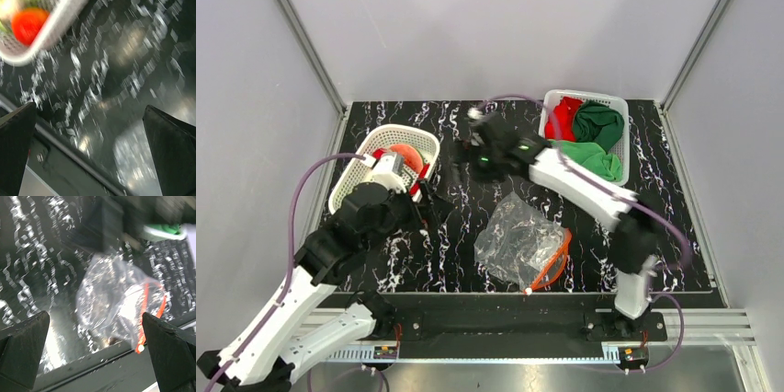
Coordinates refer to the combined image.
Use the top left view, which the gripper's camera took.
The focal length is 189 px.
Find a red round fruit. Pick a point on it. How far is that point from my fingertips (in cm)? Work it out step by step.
Where the fingertips would meet: pixel (87, 108), depth ≈ 14.9 cm
Red round fruit: pixel (29, 24), depth ≈ 31.5 cm
Forward = object depth - fingertip depth = 31.5 - 14.9 = 16.6 cm
Right of the fingertips ≈ -10.0 cm
Down from the fingertips ≈ -11.9 cm
Distance = sqrt(forward^2 + right^2 + down^2) = sqrt(16.6^2 + (-10.0)^2 + (-11.9)^2) = 22.7 cm
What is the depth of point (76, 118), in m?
0.40
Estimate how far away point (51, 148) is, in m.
0.45
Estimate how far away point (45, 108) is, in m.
0.44
